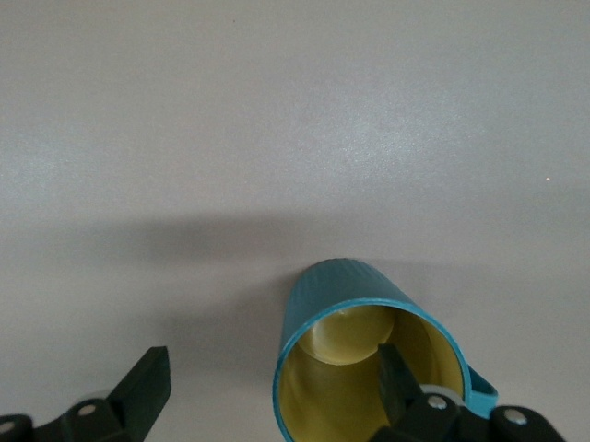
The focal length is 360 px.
Q1. lateral delta fingertips to the teal cup at (346,305)
1: right by 3.1 centimeters
2: left by 3.1 centimeters
A1. 1

